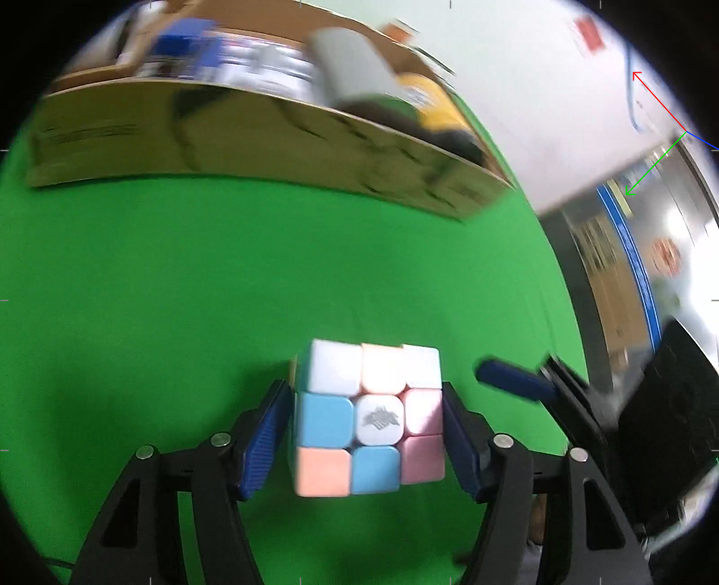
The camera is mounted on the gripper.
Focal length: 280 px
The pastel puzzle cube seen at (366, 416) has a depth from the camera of 3.7in.
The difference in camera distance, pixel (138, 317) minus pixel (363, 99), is -1.1in.
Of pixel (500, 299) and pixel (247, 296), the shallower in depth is pixel (247, 296).
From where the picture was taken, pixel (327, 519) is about 5.0in away.
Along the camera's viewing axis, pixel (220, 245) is 5.7in out.
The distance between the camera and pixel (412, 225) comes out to 9.7in.
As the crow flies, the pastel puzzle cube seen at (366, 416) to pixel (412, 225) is 7.8in.
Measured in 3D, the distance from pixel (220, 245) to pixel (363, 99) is 4.9in.
